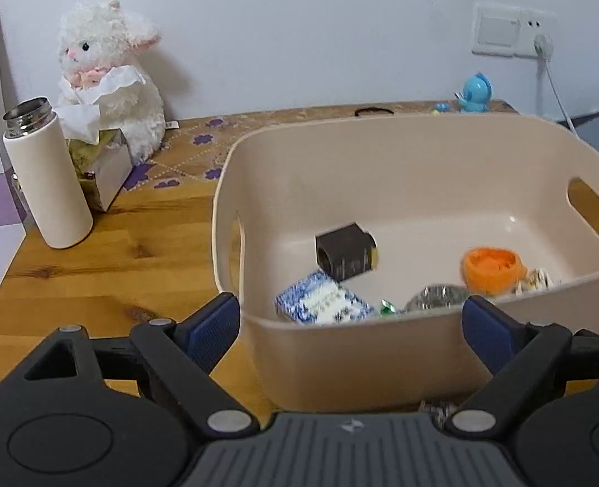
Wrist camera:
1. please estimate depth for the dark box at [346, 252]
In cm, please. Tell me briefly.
Estimated at 34.7 centimetres.
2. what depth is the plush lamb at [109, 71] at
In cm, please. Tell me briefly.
Approximately 48.0 centimetres.
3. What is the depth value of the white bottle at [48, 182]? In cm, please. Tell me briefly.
37.1 centimetres.
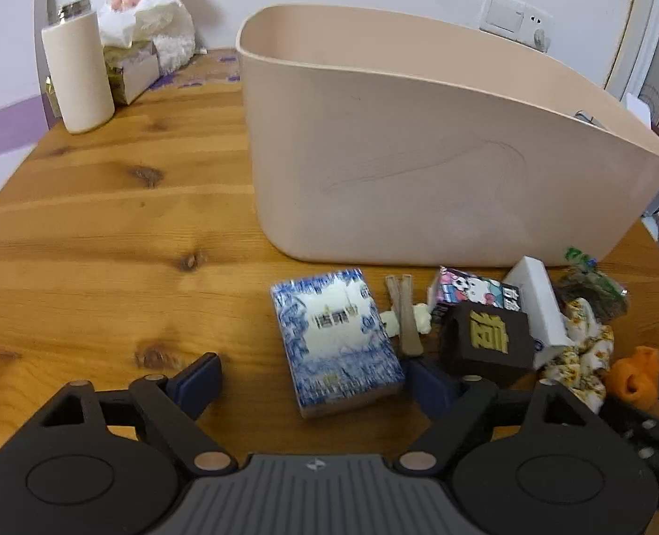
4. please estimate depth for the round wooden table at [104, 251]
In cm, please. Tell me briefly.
Estimated at 20.3 centimetres.
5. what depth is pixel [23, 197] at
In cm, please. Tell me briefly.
Approximately 23.4 centimetres.
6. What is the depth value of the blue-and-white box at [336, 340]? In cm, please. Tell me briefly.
15.4 centimetres.
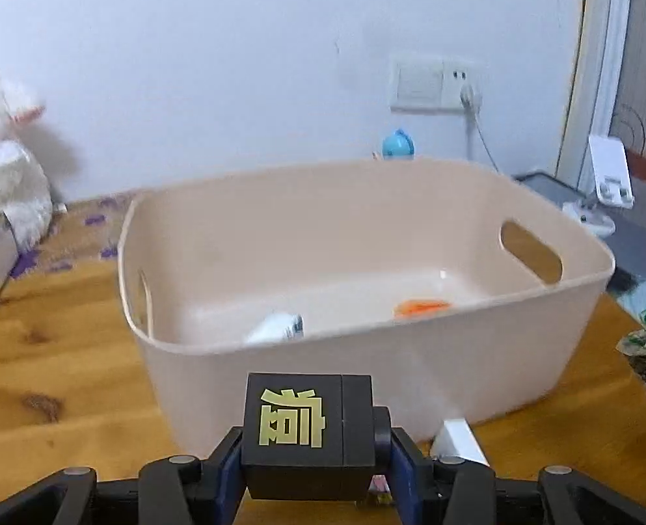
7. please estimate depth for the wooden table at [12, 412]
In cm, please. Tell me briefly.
Estimated at 30.4 centimetres.
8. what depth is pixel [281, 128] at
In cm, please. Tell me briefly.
Approximately 70.8 centimetres.
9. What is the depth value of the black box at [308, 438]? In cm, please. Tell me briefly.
13.2 centimetres.
